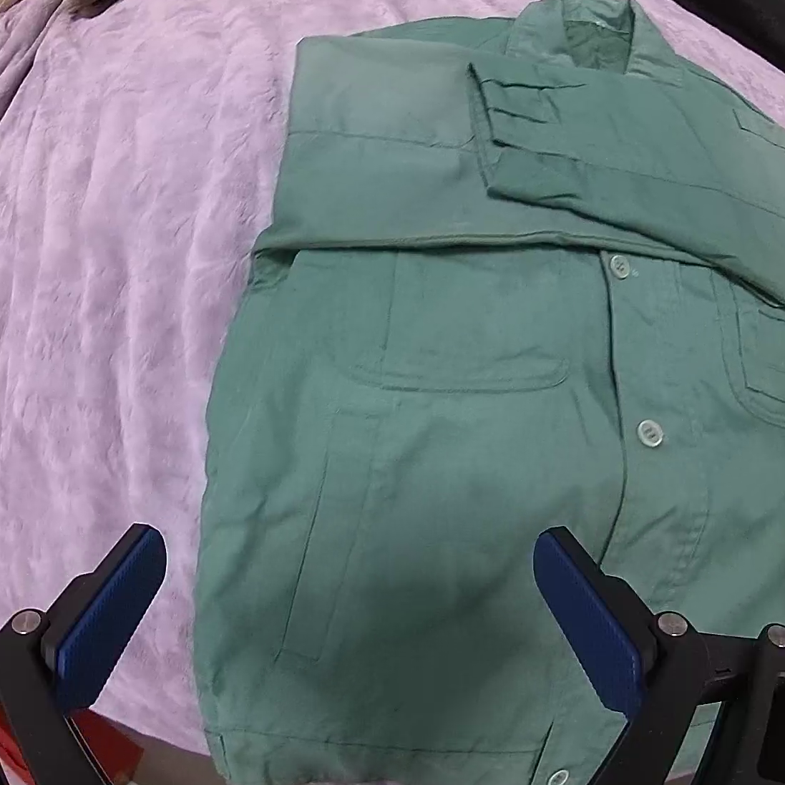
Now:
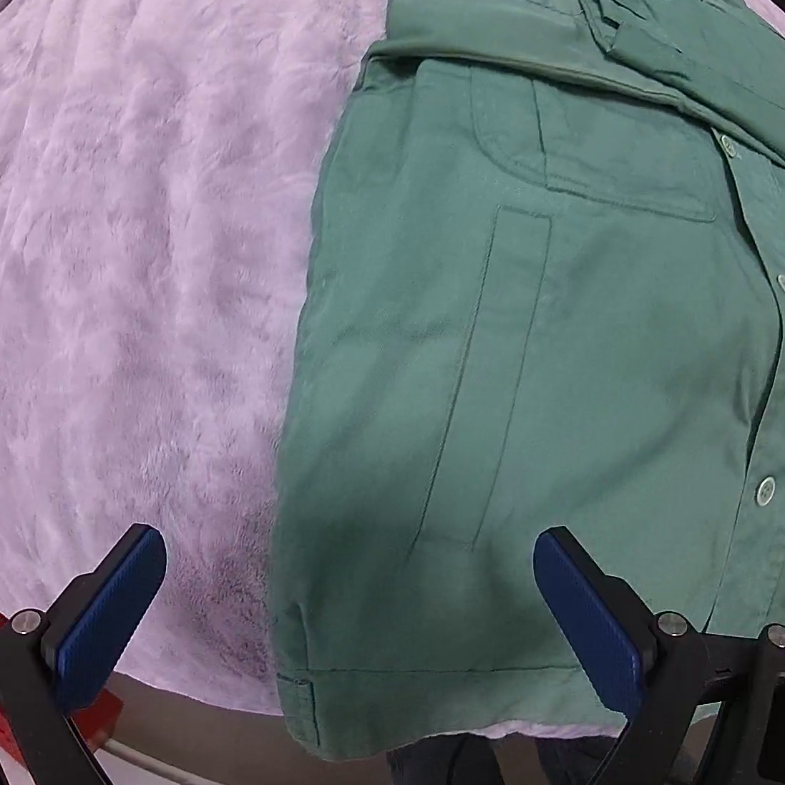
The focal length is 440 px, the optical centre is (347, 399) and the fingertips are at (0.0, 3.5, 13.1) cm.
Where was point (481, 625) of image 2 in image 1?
[330, 712]
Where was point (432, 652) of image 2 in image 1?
[296, 726]
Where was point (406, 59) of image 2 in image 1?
[285, 250]
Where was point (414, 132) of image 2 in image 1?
[280, 340]
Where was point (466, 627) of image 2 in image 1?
[320, 712]
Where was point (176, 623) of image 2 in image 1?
[145, 689]
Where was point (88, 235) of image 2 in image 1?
[65, 417]
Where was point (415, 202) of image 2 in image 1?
[269, 418]
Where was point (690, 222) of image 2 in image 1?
[530, 393]
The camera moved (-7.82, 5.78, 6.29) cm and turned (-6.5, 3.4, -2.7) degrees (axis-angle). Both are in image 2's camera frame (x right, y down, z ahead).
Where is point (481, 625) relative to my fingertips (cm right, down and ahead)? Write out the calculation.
Same point in image 1: (330, 712)
Lens distortion: too large to triangulate
Depth by eye ≈ 14.3 cm
Right of the camera ≈ 5.0 cm
Down from the camera ≈ 8.4 cm
Offset = (right, down, depth) − fingertips = (5.0, 8.4, 14.3) − (0.0, 3.5, 13.1) = (5.0, 4.9, 1.2) cm
Between the fingers? no
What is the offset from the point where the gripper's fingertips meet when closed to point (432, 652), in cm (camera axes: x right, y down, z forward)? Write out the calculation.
Same point in image 1: (296, 726)
Lens distortion: too large to triangulate
Depth by eye ≈ 14.3 cm
Right of the camera ≈ 3.2 cm
Down from the camera ≈ 9.5 cm
Offset = (right, down, depth) − fingertips = (3.2, 9.5, 14.3) − (0.0, 3.5, 13.1) = (3.2, 6.0, 1.2) cm
Between the fingers? no
